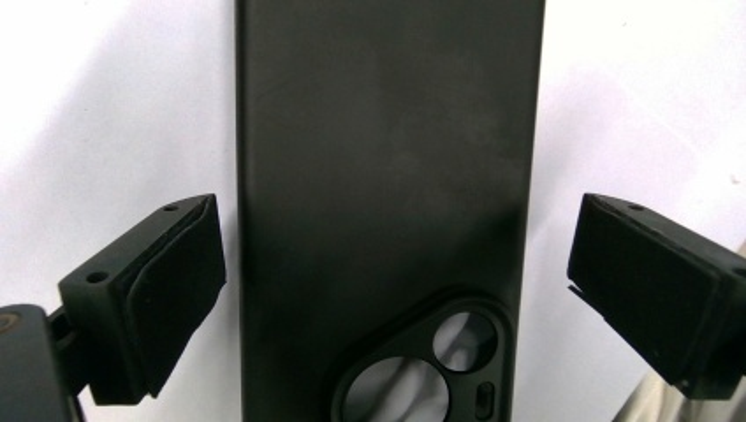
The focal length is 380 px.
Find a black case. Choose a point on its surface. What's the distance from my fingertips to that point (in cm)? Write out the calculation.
Where the fingertips would meet: at (407, 217), depth ~ 11.2 cm
Black case: at (387, 85), depth ~ 8.7 cm
Ahead = object depth - fingertip depth = 8.7 - 11.2 = -2.5 cm
Right of the fingertips ~ -0.6 cm
Down from the fingertips ~ -3.1 cm
Straight-line distance = sqrt(ahead**2 + right**2 + down**2) = sqrt((-2.5)**2 + (-0.6)**2 + (-3.1)**2) = 4.0 cm
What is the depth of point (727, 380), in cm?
6.2
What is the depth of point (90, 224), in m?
0.100
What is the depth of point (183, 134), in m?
0.100
